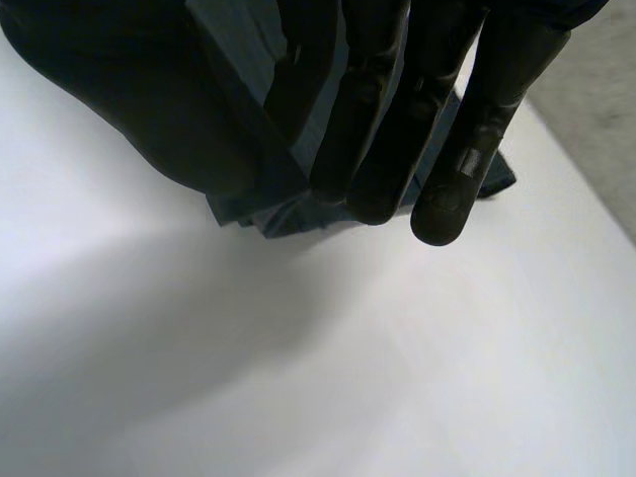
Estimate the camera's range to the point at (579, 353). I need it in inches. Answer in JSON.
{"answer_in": 14.3}
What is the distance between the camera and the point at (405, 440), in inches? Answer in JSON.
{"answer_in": 8.8}
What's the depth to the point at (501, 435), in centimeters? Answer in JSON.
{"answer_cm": 26.4}
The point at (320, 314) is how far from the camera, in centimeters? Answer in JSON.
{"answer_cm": 23.1}
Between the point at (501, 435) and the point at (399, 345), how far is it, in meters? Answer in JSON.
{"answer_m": 0.096}
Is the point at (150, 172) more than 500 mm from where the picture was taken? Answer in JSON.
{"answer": false}
